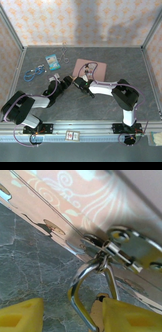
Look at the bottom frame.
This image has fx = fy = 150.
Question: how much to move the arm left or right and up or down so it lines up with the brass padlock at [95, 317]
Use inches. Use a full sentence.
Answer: For a straight-on approach to the brass padlock at [95, 317], shift the end effector 0.6 in to the right and 0.5 in down.

